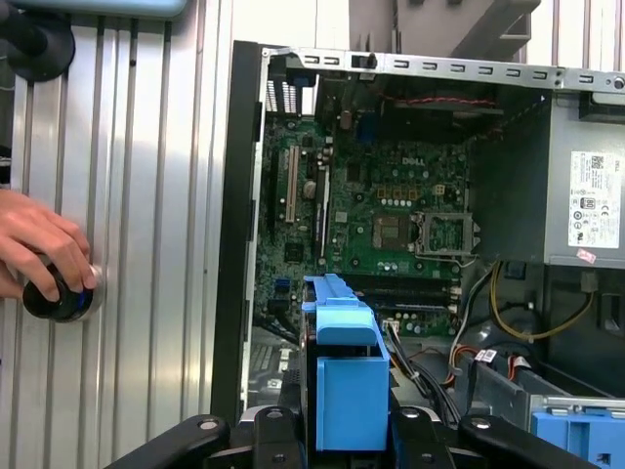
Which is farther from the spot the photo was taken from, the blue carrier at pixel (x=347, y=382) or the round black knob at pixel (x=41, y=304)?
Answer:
The round black knob.
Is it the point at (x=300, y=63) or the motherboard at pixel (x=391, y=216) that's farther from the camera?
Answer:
The motherboard at pixel (x=391, y=216).
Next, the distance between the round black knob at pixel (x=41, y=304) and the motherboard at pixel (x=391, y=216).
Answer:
Approximately 39.2 centimeters.
